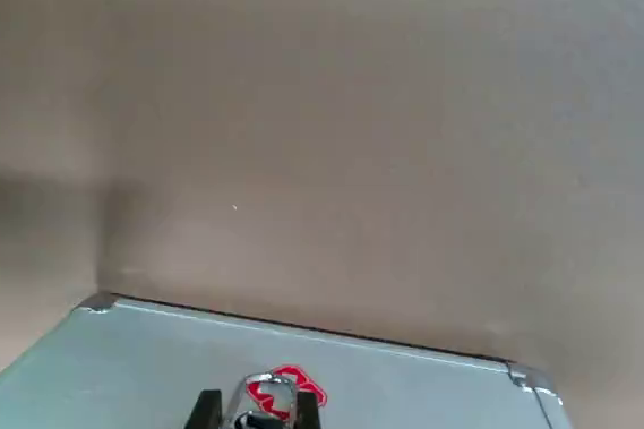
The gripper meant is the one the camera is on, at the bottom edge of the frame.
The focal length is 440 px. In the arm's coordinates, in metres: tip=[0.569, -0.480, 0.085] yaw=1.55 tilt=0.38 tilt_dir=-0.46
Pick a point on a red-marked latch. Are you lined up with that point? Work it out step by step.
Red-marked latch: pixel (255, 389)
Where the gripper would land: (260, 414)
Gap right in the image ≈ -0.010 m
Gap up in the image ≈ -0.016 m, ignoring height (the point only appears above the landing spot because of the viewpoint)
Image right, in the arm's axes = (cos(yaw), sin(yaw)) = (cos(1.55), sin(1.55)) = (0.021, 1.000)
Image up, in the arm's axes = (-sin(yaw), cos(yaw)) = (-1.000, 0.021)
Move = gap right × image right + gap up × image up = -0.010 × (0.021, 1.000) + (-0.016) × (-1.000, 0.021) = (0.016, -0.010) m
Goal = tip + move = (0.569, -0.480) + (0.016, -0.010) = (0.585, -0.490) m
Length of the move = √(0.016² + (-0.010)²) = 0.019 m
Lined up (within 0.02 m)? 0.019 < 0.02, so yes
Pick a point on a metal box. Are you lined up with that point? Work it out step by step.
Metal box: pixel (112, 382)
Where the gripper would land: (260, 414)
Gap right in the image ≈ -0.070 m
Gap up in the image ≈ -0.011 m, ignoring height (the point only appears above the landing spot because of the viewpoint)
Image right, in the arm's axes = (cos(yaw), sin(yaw)) = (cos(1.55), sin(1.55)) = (0.021, 1.000)
Image up, in the arm's axes = (-sin(yaw), cos(yaw)) = (-1.000, 0.021)
Move = gap right × image right + gap up × image up = -0.070 × (0.021, 1.000) + (-0.011) × (-1.000, 0.021) = (0.010, -0.070) m
Goal = tip + move = (0.569, -0.480) + (0.010, -0.070) = (0.579, -0.550) m
Length of the move = √(0.010² + (-0.070)²) = 0.071 m
Lined up (within 0.02 m)? 0.071 ≥ 0.02, so no
